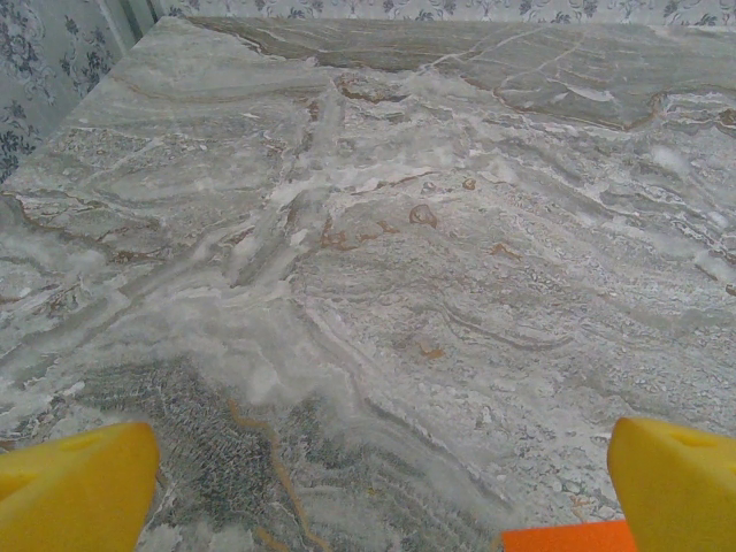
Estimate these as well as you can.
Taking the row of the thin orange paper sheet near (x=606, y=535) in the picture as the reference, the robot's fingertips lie above it.
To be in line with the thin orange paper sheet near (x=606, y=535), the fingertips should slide 0.069m to the right.
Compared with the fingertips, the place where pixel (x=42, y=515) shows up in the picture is lower.
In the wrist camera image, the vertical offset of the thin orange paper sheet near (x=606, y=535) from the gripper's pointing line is 0.058m down.
